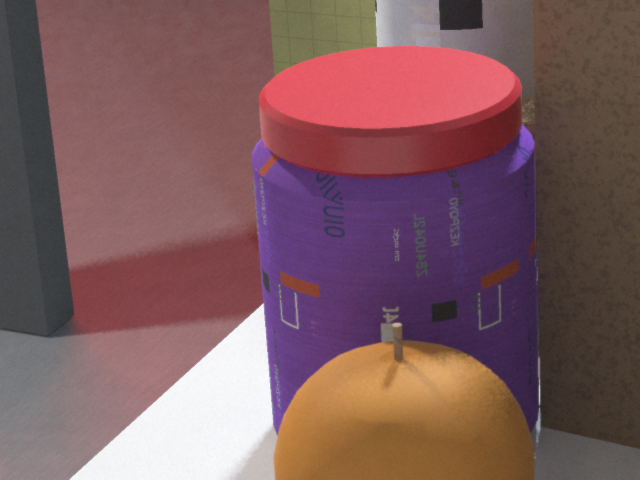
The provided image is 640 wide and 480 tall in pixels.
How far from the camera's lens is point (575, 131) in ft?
1.870

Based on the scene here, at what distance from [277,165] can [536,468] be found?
4.88 inches

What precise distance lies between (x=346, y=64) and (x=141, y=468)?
0.465ft

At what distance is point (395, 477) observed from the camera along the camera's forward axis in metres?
0.499

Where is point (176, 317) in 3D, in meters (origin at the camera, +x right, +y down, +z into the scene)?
(-0.187, 0.101, 2.524)

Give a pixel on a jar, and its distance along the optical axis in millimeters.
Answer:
(397, 213), 546 millimeters

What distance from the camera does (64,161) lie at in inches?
121.25

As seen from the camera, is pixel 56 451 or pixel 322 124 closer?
pixel 322 124

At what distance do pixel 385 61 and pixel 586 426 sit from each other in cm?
13.1

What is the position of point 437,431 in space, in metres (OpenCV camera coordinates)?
(0.030, 0.050, 0.502)

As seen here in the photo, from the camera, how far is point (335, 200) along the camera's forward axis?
21.60 inches

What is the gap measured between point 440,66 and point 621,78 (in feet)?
0.197

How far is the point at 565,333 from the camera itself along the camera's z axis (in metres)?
0.599

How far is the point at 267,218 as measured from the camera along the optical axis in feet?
1.879

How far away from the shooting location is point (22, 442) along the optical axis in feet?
7.351

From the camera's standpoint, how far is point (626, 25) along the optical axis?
1.800 feet

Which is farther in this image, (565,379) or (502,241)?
(565,379)

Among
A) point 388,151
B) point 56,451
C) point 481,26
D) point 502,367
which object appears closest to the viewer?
point 388,151
